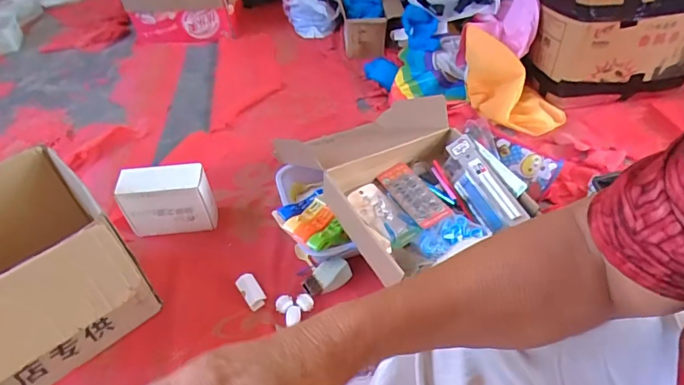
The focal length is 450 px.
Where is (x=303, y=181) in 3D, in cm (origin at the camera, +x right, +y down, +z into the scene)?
(-9.2, -2.7, 105.6)

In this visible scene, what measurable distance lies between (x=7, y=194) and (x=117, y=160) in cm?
35.1

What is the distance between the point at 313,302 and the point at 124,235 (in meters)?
0.476

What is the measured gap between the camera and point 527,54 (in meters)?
1.287

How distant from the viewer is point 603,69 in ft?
3.910

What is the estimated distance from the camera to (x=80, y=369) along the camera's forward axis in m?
0.786

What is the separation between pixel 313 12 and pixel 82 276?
1.226 metres

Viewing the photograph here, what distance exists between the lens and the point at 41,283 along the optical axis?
0.624 metres

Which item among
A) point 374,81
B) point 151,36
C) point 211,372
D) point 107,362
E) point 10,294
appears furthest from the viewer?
point 151,36

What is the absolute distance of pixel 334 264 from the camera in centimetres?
87.1

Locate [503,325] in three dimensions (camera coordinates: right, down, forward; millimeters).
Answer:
(103, 85, 284)

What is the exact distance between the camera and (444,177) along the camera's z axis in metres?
0.939

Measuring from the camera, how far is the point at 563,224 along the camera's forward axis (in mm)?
300

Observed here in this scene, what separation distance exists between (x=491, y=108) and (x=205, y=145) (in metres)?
0.814

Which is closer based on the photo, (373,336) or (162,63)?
(373,336)

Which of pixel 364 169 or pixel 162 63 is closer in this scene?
pixel 364 169

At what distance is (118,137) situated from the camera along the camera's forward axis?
124.8 cm

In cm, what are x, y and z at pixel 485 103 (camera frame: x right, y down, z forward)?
(41.4, -25.6, 127.8)

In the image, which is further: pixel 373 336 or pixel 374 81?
pixel 374 81

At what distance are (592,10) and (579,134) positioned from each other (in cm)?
30.9

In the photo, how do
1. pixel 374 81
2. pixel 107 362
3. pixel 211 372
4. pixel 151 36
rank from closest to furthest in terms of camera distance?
pixel 211 372, pixel 107 362, pixel 374 81, pixel 151 36

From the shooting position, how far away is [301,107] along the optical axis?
1.341 metres

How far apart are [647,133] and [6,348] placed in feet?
4.704
